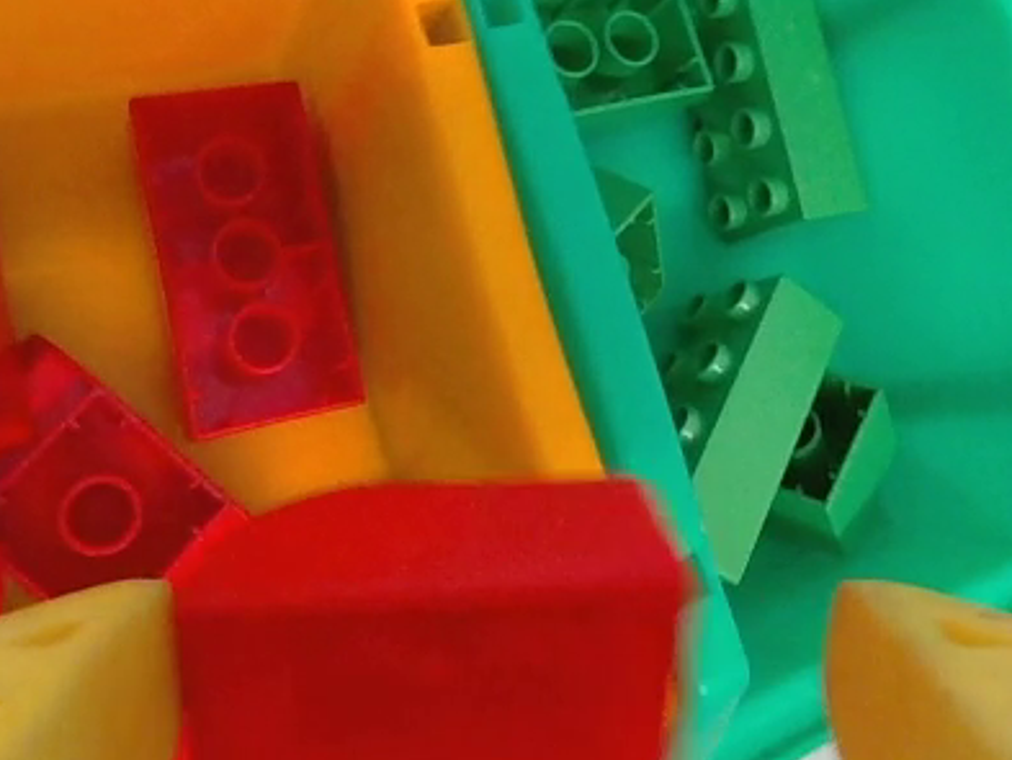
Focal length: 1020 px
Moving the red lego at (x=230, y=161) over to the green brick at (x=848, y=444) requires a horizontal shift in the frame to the right.
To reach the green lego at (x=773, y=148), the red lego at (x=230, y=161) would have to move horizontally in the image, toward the right.
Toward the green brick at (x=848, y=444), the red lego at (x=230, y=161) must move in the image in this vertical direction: down.
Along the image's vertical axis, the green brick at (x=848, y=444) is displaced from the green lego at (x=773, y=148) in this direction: down.
